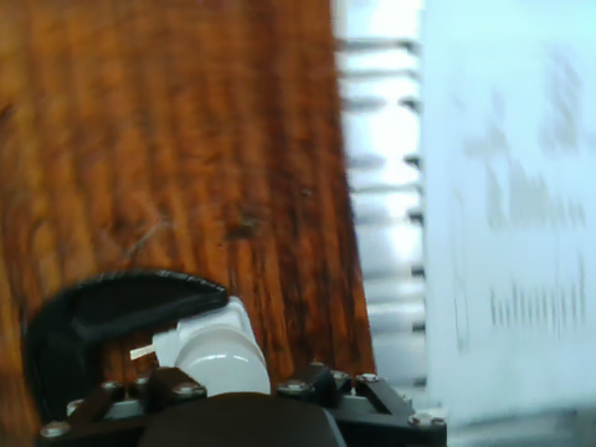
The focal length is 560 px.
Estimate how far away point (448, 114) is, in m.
0.376
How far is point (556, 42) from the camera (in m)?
0.377
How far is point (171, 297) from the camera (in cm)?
36.0
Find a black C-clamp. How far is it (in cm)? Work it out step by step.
Position in the image: (119, 303)
Edge pixels: (26, 380), (178, 273)
Size in the image = √((178 − 26)² + (380 − 273)²) = 186 px
Real size ≈ 12.2 cm
Distance = focal length × real size ÷ size in the image = 560 × 12.2 ÷ 186 = 36.7 cm
